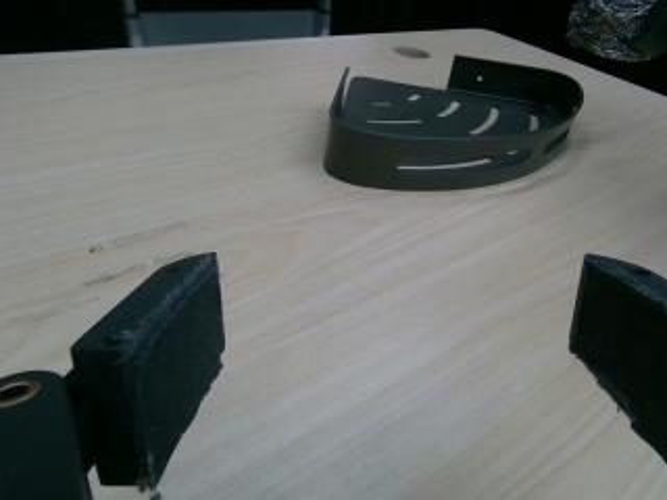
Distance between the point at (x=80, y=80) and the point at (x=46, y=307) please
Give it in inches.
11.1
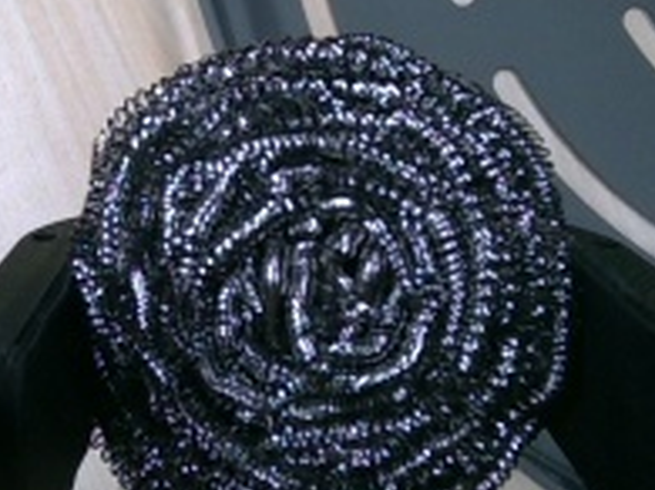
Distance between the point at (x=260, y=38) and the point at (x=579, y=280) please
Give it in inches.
5.3
